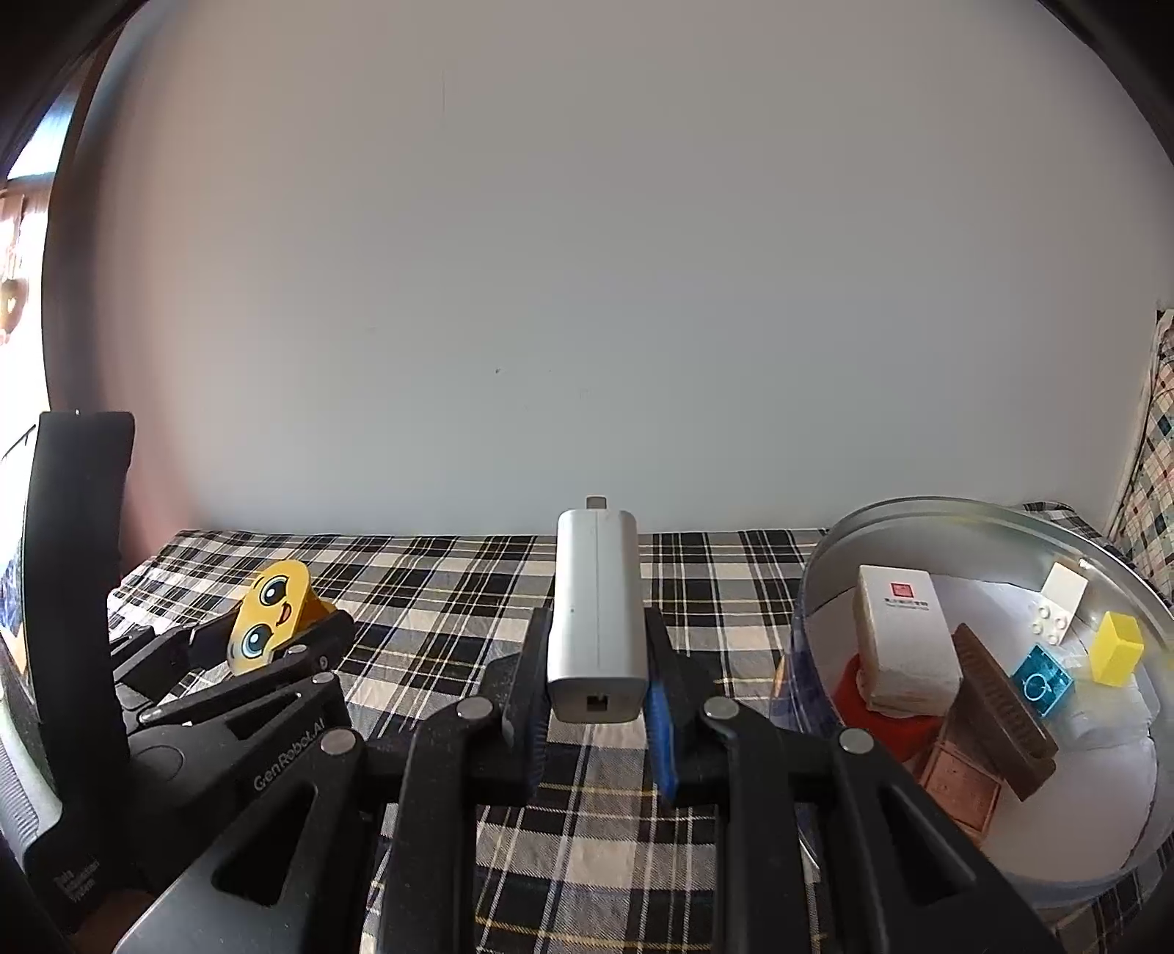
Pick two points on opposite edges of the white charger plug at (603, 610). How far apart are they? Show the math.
True span ≈ 2.0 cm
Opposite edges: (553, 610), (643, 610)
Span in pixels = 643 - 553 = 90 px
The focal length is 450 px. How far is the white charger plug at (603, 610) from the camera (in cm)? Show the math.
Depth = focal length * true span / span in pixels = 450 * 2.0 / 90 = 10.0 cm
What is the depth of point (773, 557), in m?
0.32
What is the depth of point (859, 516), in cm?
22.1
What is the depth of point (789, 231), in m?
0.27
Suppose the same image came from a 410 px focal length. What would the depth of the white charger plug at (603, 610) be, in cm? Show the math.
Depth = focal length * true span / span in pixels = 410 * 2.0 / 90 = 9.1 cm
